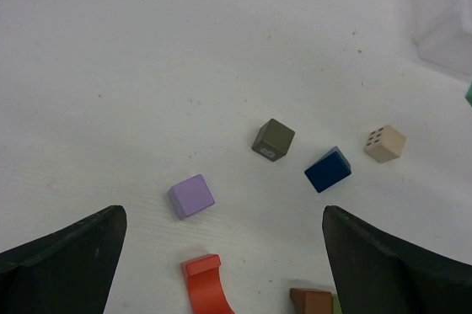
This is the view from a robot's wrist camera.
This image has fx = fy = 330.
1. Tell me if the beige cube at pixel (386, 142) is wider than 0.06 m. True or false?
false
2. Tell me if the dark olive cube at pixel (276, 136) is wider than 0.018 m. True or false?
true
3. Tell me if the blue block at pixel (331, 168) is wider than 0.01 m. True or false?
true
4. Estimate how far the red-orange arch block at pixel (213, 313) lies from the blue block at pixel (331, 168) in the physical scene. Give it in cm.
about 18.7 cm
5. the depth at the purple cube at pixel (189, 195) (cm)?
about 28.2 cm
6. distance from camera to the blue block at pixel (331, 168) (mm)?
about 348 mm
